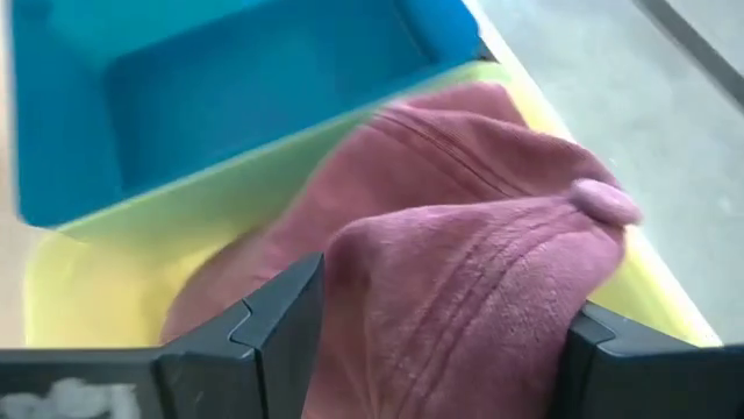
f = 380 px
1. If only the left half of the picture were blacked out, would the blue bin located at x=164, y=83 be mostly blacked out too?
Yes
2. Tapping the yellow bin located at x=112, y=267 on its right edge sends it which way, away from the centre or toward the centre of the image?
Away from the centre
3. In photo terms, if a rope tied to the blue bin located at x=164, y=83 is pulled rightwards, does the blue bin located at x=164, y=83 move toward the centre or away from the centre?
Toward the centre
